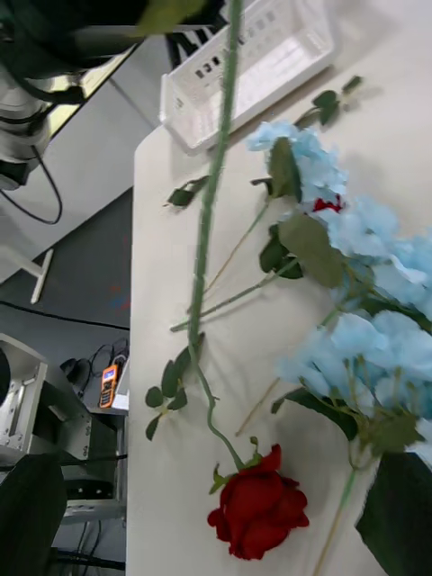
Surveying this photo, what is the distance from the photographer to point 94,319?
222.5 centimetres

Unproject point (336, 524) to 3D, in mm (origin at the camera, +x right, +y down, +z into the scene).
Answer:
(107, 202, 300)

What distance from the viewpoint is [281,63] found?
786 mm

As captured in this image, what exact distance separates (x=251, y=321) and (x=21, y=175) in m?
0.382

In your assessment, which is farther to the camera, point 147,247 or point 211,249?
point 147,247

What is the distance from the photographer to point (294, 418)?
0.370 metres

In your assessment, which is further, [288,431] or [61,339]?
[61,339]

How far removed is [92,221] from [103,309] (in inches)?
45.36

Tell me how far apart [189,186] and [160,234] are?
12.1 centimetres

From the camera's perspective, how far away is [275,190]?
0.495 m

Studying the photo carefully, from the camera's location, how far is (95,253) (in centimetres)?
269.6

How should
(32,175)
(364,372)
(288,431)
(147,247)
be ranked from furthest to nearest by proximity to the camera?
(32,175) → (147,247) → (288,431) → (364,372)

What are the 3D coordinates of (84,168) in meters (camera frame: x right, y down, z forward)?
(-0.978, -0.927, 2.706)

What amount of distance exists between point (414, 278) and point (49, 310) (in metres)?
2.771

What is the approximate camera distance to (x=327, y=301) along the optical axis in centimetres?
41.9

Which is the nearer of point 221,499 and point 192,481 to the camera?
point 221,499

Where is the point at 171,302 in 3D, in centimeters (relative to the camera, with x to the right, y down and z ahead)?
(-6.7, 2.3, 59.3)

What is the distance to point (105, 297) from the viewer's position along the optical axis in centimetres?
229.0

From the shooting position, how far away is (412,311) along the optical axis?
11.65 inches

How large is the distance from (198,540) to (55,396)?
338mm

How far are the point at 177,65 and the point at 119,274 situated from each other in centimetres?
145.1

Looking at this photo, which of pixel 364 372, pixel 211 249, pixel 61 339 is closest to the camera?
pixel 364 372

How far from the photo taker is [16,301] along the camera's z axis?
10.163 ft
